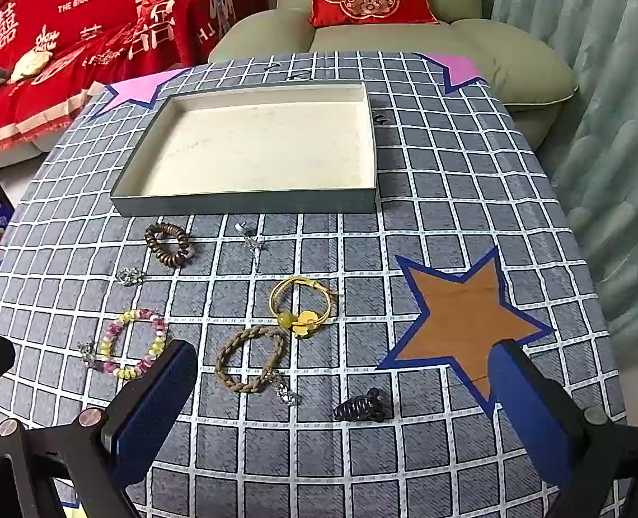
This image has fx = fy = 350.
Seen from the camera, pixel (478, 376) lies further off than pixel (453, 499) by about 5.0 cm.
Seen from the camera, pixel (506, 325) lies further off than pixel (515, 396) by about 18.2 cm.
Seen from the camera, pixel (141, 288) lies further off than pixel (354, 491) by about 9.9 cm.
In camera coordinates, pixel (402, 360) has a depth of 25.8 cm.
As the crow flies, pixel (478, 376) to pixel (515, 396) is 18.4 cm.
The distance of pixel (402, 360) from pixel (506, 325) is about 10.0 cm.
